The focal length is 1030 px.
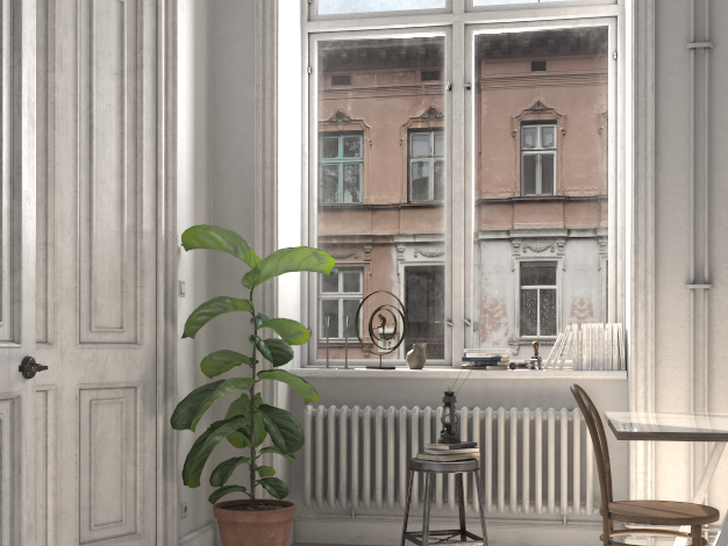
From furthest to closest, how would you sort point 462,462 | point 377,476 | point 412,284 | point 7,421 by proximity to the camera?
point 412,284
point 377,476
point 462,462
point 7,421

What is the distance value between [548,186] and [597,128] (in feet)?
1.32

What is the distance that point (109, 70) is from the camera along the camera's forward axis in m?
4.61

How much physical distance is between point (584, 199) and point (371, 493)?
6.42 ft

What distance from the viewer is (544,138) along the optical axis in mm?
5681

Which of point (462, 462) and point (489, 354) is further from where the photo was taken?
point (489, 354)

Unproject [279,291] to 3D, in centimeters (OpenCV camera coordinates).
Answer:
(-44, 10, 540)

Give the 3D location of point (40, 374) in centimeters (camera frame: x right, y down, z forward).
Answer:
(-131, 41, 418)

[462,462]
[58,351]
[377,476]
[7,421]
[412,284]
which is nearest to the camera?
[7,421]

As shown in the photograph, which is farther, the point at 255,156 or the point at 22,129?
the point at 255,156

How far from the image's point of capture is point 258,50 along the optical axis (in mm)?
5456

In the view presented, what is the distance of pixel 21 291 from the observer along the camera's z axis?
3578mm

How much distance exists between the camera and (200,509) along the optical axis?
5.21 metres

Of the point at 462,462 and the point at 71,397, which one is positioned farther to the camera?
the point at 462,462

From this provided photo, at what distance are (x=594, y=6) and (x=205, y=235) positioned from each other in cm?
246

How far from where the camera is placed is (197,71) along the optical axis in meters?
5.32

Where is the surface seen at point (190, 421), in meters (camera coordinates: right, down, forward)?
(-0.78, 0.67, 4.62)

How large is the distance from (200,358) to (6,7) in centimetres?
217

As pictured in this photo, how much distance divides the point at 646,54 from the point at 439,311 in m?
1.72

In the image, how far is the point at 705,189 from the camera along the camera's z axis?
497 centimetres

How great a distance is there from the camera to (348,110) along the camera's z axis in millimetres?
5903

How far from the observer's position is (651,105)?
5.05 meters

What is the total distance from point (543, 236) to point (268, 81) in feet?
5.53
